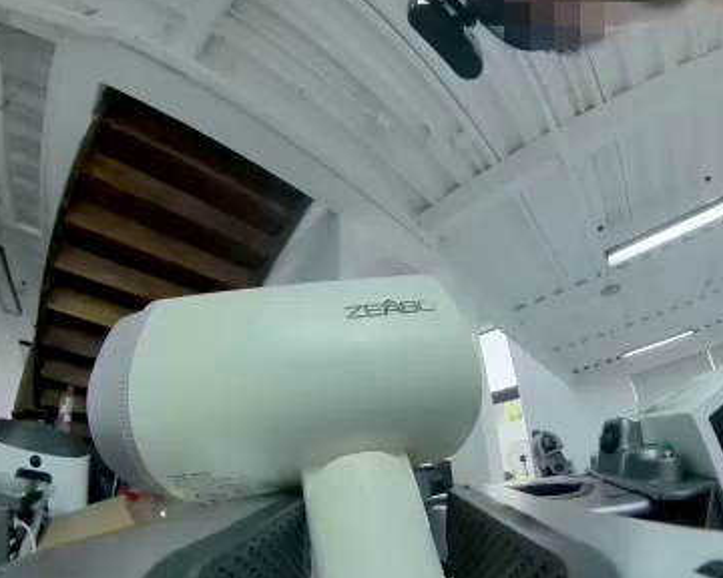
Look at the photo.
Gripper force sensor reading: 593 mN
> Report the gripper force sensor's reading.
593 mN
> Please tell me the depth of the spot at 165,177 as seen from the camera. No need to be exact.
5 feet
> distance from camera to the spot at 569,416? No need to be exact.
15 feet
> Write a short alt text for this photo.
Pale hair dryer held in a gripper indoors
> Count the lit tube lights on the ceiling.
Two
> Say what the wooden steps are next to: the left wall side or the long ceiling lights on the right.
The left wall side
> How far away from the viewer does the spot at 613,257 sit? No need to be exact.
6 feet
